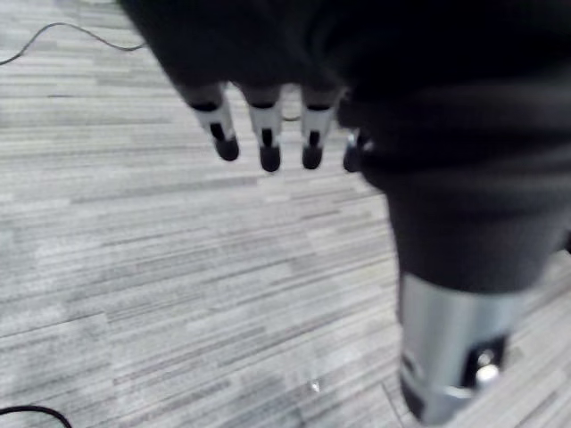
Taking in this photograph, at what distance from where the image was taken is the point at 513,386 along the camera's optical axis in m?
0.64

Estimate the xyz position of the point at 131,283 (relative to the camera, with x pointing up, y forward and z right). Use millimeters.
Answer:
(-126, 524, -314)

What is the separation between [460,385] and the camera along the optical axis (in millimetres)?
71

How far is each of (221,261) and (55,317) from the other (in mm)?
297

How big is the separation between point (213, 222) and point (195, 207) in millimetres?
60

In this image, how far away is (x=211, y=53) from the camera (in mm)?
78

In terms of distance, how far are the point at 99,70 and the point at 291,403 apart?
3.426 ft

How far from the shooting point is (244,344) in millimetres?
522

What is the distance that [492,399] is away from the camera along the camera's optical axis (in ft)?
2.00

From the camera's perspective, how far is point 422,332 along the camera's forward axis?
0.07 meters

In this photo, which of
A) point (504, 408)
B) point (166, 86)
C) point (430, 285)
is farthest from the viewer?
point (166, 86)

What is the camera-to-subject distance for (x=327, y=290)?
2.101 feet

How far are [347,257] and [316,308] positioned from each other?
0.17 meters

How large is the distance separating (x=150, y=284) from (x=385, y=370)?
0.52m

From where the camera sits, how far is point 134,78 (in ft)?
2.80

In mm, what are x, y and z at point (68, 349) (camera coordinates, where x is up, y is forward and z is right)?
(-215, 440, -371)

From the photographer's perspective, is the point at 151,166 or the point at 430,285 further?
the point at 151,166

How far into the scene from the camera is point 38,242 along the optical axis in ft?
1.70

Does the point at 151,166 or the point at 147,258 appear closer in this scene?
the point at 147,258

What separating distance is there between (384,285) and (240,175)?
0.49 meters

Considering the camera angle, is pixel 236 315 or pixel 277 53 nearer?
pixel 277 53

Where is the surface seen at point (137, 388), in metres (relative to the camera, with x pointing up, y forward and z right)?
(-0.278, 0.439, -0.254)

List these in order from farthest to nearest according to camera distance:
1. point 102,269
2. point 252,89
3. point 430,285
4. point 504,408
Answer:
point 504,408, point 102,269, point 252,89, point 430,285
